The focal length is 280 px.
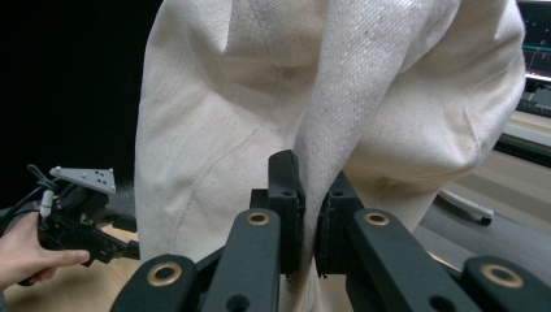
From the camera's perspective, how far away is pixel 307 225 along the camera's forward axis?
8.3 cm

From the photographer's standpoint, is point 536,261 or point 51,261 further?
point 536,261

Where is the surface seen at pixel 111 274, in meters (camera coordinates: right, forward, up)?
(-0.246, 0.421, -0.179)

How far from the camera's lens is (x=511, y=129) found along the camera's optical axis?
1.089 m

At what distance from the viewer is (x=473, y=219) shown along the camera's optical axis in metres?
1.817

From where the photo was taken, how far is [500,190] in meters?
1.238

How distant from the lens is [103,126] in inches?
38.79

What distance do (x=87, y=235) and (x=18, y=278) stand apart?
0.252 feet

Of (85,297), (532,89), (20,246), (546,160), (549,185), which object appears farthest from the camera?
(532,89)

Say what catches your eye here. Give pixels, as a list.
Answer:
- cloth [312, 189]

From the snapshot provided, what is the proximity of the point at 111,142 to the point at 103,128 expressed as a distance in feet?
0.200

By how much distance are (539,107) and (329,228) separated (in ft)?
6.009

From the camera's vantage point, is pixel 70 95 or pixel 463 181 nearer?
pixel 70 95

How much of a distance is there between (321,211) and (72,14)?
103.8 centimetres

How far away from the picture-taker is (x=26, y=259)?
12.51 inches

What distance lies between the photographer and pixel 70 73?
33.95 inches

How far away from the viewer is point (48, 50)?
2.643 ft

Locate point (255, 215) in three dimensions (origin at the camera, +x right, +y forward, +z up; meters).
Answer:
(-0.005, 0.073, -0.015)
